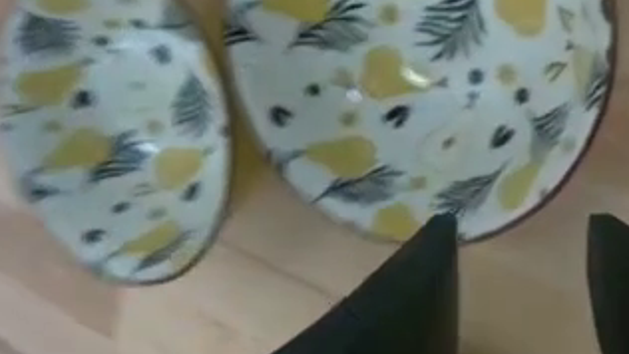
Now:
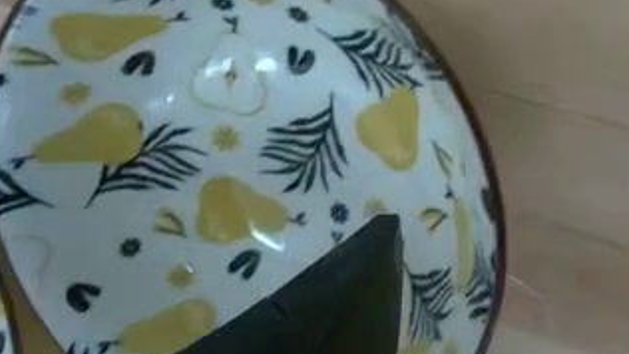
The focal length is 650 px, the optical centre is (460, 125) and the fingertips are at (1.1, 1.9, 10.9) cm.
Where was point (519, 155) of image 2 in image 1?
out of view
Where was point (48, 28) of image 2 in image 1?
out of view
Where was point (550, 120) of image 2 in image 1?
out of view
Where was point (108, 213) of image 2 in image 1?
[300, 61]
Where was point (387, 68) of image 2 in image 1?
out of view
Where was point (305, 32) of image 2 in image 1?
out of view
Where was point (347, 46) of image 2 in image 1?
out of view
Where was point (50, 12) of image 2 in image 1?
out of view
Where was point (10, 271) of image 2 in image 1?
[235, 84]
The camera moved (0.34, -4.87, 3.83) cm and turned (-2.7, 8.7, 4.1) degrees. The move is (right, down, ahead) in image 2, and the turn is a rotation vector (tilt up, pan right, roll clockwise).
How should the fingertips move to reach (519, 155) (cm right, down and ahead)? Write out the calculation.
Same point in image 1: out of view, so can't triangulate
Depth by eye ≈ 16.3 cm
Right of the camera = (x - centre x) × depth / focal length = (519 - 460) × 16.3 / 650 = 1.5 cm
Down from the camera = (y - centre y) × depth / focal length = (155 - 125) × 16.3 / 650 = 0.8 cm
From the fingertips = (right, down, depth) - fingertips = (1.5, 0.8, 16.3) - (1.1, 1.9, 10.9) = (0.4, -1.1, 5.4) cm
Between the fingers? no
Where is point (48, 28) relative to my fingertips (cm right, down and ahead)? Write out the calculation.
Same point in image 1: out of view, so can't triangulate
Depth by eye ≈ 13.6 cm
Right of the camera = (x - centre x) × depth / focal length = (48 - 460) × 13.6 / 650 = -8.6 cm
Down from the camera = (y - centre y) × depth / focal length = (28 - 125) × 13.6 / 650 = -2.0 cm
From the fingertips = (right, down, depth) - fingertips = (-8.6, -2.0, 13.6) - (1.1, 1.9, 10.9) = (-9.7, -3.9, 2.7) cm
Between the fingers? no
